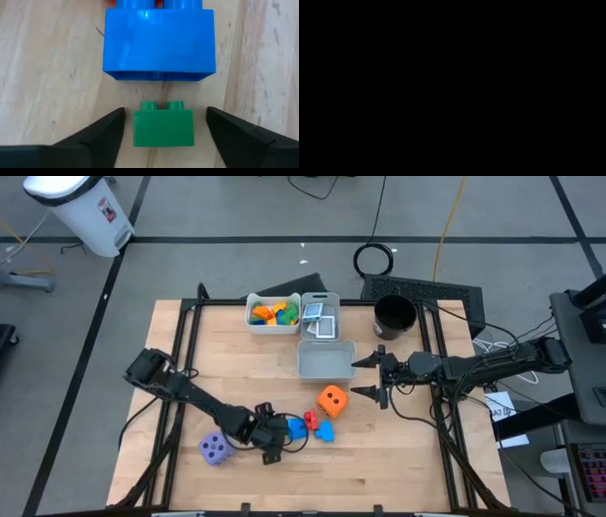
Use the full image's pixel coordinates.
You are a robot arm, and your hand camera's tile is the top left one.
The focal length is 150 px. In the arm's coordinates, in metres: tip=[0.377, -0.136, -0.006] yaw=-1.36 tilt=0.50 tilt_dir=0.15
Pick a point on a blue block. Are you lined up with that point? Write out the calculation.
Blue block: at (159, 42)
Going straight down, the gripper lands at: (164, 112)
Error right in the picture ~ -0.005 m
Error up in the picture ~ 0.040 m
Picture right, in the arm's axes = (cos(yaw), sin(yaw)) = (cos(-1.36), sin(-1.36)) = (0.209, -0.978)
Picture up, in the arm's axes = (-sin(yaw), cos(yaw)) = (0.978, 0.209)
Move = error right * picture right + error up * picture up = -0.005 * (0.209, -0.978) + 0.040 * (0.978, 0.209) = (0.038, 0.013) m
Goal = tip + move = (0.377, -0.136) + (0.038, 0.013) = (0.415, -0.123) m
Distance to move = sqrt(0.038**2 + 0.013**2) = 0.040 m
Lined up (within 0.02 m)? 0.040 >= 0.02, so no
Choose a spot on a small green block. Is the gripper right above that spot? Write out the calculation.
Small green block: at (163, 123)
Going straight down, the gripper lands at: (164, 112)
Error right in the picture ~ -0.003 m
Error up in the picture ~ -0.006 m
Picture right, in the arm's axes = (cos(yaw), sin(yaw)) = (cos(-1.36), sin(-1.36)) = (0.209, -0.978)
Picture up, in the arm's axes = (-sin(yaw), cos(yaw)) = (0.978, 0.209)
Move = error right * picture right + error up * picture up = -0.003 * (0.209, -0.978) + (-0.006) * (0.978, 0.209) = (-0.006, 0.002) m
Goal = tip + move = (0.377, -0.136) + (-0.006, 0.002) = (0.371, -0.134) m
Distance to move = sqrt((-0.006)**2 + 0.002**2) = 0.006 m
Lined up (within 0.02 m)? 0.006 < 0.02, so yes
